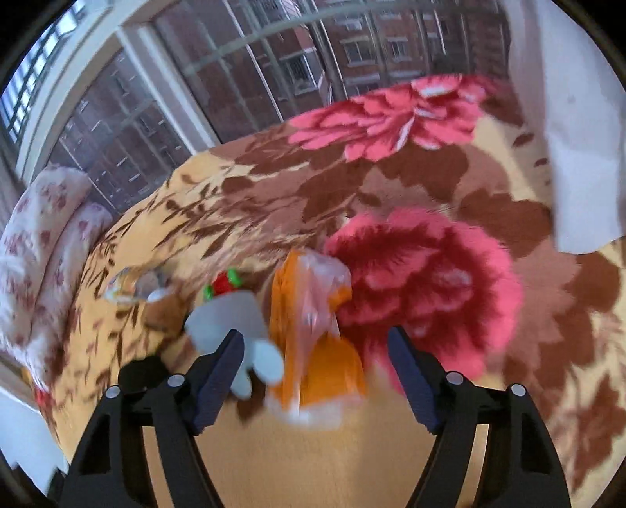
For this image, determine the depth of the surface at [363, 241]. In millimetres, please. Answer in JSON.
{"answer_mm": 213}

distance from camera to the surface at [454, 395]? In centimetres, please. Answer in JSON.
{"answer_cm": 6.2}

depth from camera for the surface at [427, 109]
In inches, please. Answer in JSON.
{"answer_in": 11.2}

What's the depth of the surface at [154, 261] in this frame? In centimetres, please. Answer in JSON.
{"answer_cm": 31.5}

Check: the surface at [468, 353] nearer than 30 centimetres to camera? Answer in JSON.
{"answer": true}

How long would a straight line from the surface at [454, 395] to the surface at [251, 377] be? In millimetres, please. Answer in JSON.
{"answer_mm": 164}

